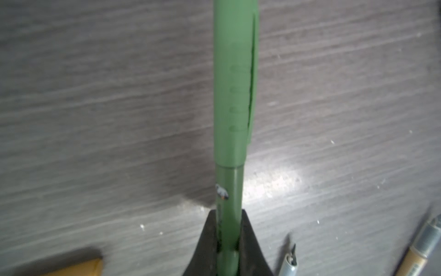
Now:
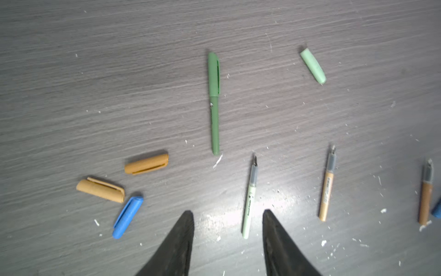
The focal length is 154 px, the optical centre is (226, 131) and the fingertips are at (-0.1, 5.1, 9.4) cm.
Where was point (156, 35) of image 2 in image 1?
out of view
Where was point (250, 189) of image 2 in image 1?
out of view
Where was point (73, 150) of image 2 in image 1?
out of view
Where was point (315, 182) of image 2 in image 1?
[386, 265]
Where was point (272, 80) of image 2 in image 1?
[356, 81]
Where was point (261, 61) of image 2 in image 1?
[341, 25]
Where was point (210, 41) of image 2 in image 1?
out of view
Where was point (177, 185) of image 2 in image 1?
out of view
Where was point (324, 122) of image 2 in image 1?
[435, 167]
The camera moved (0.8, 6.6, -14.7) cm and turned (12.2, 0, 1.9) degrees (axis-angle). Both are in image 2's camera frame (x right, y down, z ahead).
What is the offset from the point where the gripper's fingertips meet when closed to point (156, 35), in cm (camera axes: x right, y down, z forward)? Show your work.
Match in image 1: out of view, so can't triangulate
Depth ≈ 21.8 cm
Right of the camera ≈ -9.9 cm
Down from the camera ≈ -12.8 cm
From the fingertips = (right, down, depth) − fingertips = (-9.9, -12.8, 21.8) − (-0.1, 5.1, 9.4) = (-9.8, -17.9, 12.4) cm
Would the fingertips close on that exact spot? no
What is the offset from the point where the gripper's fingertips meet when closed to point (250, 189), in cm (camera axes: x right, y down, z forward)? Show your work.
Match in image 1: out of view, so can't triangulate
Depth ≈ 24.4 cm
Right of the camera ≈ 3.8 cm
Down from the camera ≈ 8.6 cm
From the fingertips = (right, down, depth) − fingertips = (3.8, 8.6, 24.4) − (-0.1, 5.1, 9.4) = (3.9, 3.5, 15.0) cm
Would the fingertips close on that exact spot? no
